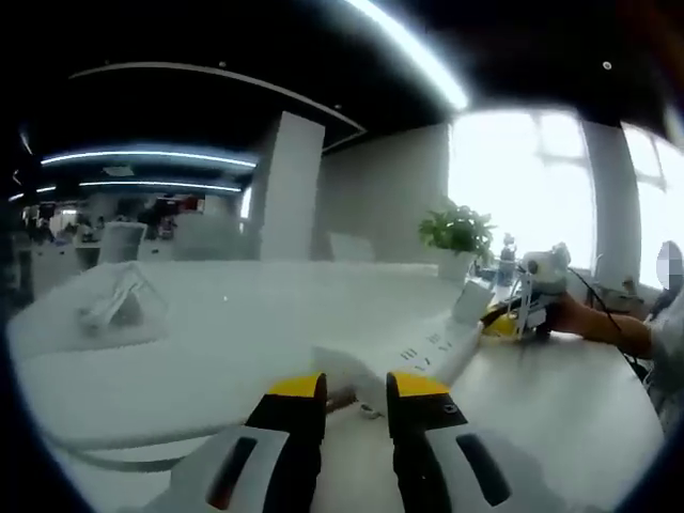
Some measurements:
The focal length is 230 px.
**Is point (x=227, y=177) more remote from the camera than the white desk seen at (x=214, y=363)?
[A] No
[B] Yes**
B

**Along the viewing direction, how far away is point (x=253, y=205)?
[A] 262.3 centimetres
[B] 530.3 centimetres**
A

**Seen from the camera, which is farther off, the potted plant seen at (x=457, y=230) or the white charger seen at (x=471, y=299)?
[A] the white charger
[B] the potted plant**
B

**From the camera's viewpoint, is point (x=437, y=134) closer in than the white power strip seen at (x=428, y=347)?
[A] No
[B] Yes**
A

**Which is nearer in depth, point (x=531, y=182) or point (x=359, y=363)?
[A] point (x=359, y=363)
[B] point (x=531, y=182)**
A

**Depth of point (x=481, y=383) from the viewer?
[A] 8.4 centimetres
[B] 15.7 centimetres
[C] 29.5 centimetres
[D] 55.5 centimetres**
B

